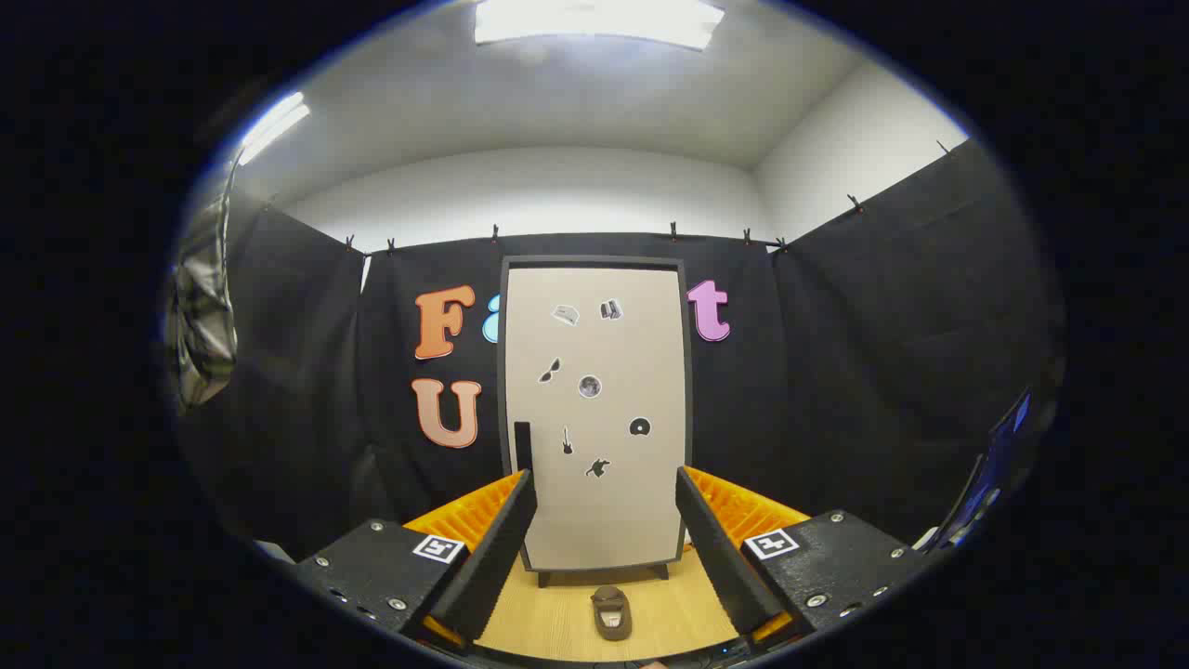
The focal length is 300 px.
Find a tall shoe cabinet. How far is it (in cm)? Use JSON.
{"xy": [594, 409], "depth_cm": 54.4}
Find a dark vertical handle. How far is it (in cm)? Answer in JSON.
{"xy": [523, 446], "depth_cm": 51.4}
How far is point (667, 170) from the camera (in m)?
1.757
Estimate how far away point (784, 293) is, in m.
1.110
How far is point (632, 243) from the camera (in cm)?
120.3
